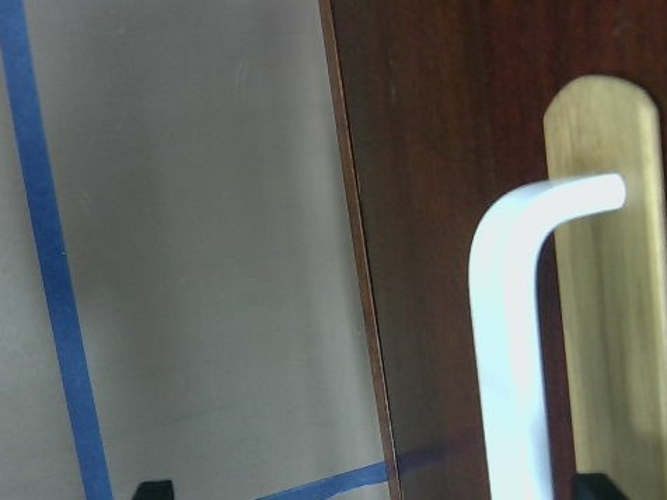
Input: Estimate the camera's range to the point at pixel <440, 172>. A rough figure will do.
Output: 0.22 metres
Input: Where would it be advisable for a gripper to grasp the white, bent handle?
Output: Around its long, straight section
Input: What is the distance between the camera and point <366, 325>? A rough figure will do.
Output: 0.30 metres
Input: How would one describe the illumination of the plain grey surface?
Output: Dim and somewhat uneven
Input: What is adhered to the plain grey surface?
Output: Strips of blue tape
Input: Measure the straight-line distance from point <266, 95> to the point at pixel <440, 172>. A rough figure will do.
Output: 0.10 metres
